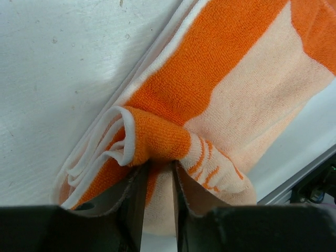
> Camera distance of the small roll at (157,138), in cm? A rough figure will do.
It's 12 cm away.
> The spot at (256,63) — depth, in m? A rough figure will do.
Roughly 0.16 m.
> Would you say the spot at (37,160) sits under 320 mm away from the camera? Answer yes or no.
Yes.
